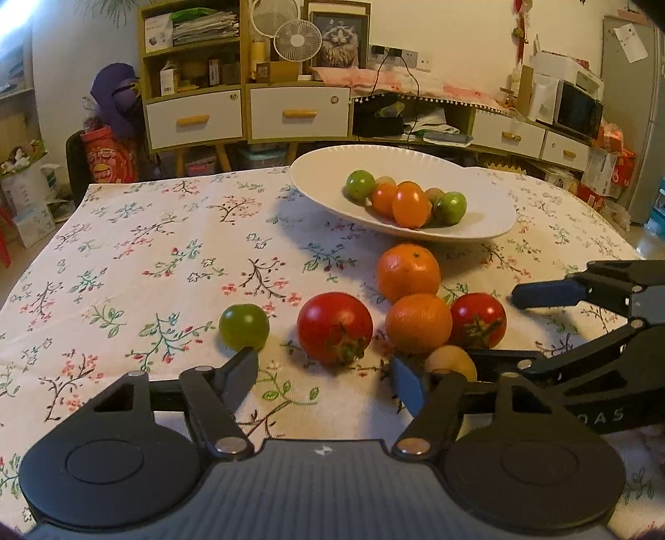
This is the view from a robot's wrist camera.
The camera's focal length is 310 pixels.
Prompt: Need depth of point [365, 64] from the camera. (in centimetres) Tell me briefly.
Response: Point [365, 64] has a depth from the camera of 110.6 cm.

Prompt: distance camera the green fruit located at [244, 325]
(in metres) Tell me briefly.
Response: The green fruit located at [244, 325] is at a depth of 0.157 m.

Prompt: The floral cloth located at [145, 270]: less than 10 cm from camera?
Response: no

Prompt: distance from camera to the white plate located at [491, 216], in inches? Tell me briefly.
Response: The distance from the camera to the white plate located at [491, 216] is 9.7 in.

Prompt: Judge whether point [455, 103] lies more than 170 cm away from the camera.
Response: no

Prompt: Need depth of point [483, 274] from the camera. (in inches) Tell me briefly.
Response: The estimated depth of point [483, 274] from the camera is 8.8 in.

